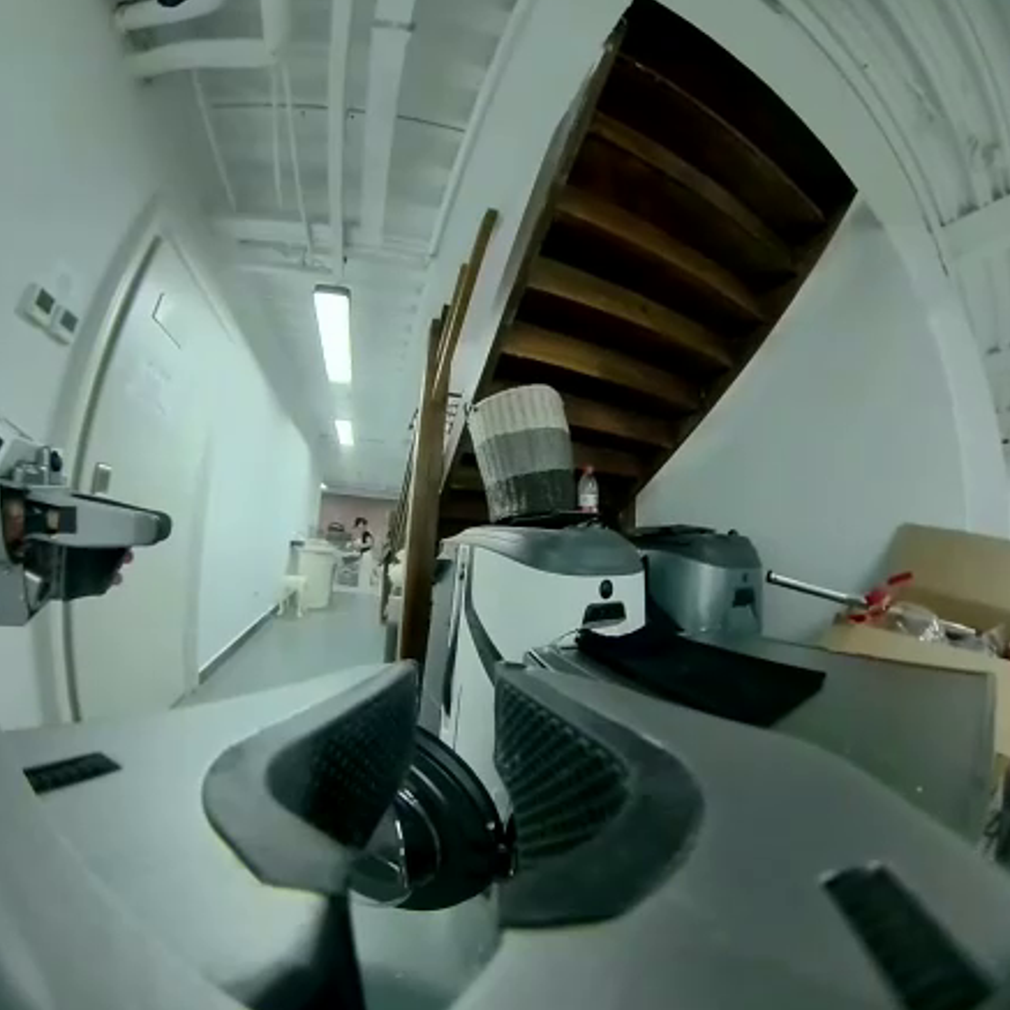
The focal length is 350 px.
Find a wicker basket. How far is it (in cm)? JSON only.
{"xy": [528, 451], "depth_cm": 111.8}
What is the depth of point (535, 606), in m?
0.859
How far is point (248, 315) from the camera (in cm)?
194.0
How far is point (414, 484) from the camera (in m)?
1.911
